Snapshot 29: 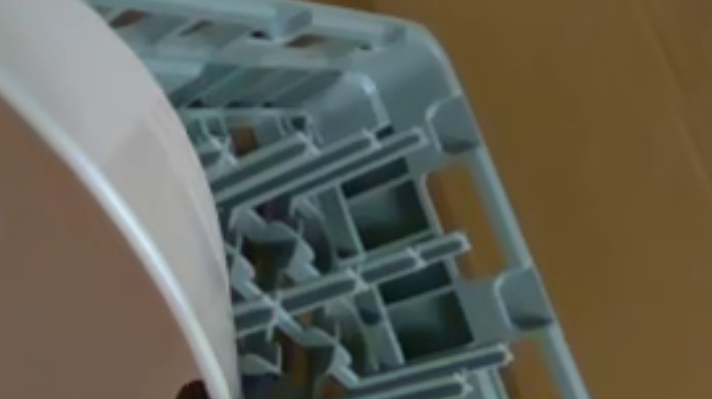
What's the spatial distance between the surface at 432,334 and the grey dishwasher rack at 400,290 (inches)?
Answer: Approximately 1.1 inches
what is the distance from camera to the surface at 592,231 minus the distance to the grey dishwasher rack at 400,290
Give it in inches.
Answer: Approximately 5.3 inches
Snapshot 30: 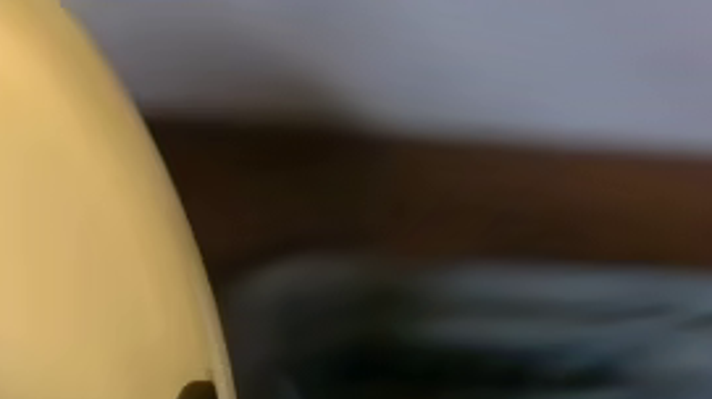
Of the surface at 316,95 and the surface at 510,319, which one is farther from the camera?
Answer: The surface at 316,95
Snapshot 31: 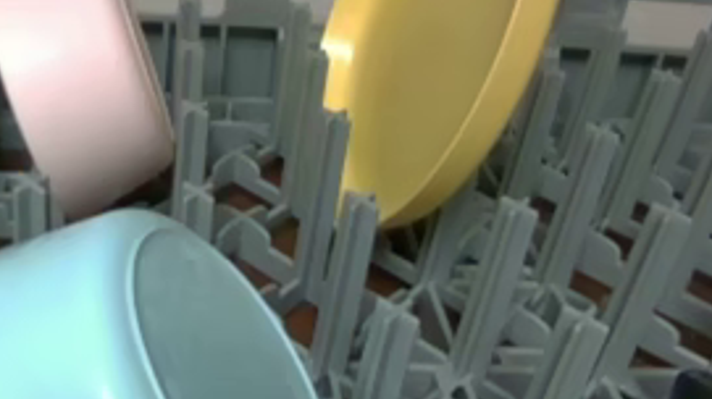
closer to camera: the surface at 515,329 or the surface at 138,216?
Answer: The surface at 138,216
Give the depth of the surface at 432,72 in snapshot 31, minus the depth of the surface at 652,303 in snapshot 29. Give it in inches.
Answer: -8.7 inches
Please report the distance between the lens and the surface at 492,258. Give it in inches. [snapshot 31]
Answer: Approximately 12.1 inches
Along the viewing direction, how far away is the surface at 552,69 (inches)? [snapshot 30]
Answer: Approximately 17.1 inches
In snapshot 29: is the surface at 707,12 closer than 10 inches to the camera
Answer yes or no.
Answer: No
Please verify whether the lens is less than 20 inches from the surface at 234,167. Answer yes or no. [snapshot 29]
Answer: Yes
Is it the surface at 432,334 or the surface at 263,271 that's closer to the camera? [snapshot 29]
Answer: The surface at 263,271
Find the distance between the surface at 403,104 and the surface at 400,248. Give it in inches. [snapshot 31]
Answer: Approximately 2.6 inches
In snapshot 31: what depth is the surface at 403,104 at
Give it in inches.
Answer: Approximately 15.2 inches
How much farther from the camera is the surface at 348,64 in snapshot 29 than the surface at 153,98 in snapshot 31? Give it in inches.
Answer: 4.5 inches
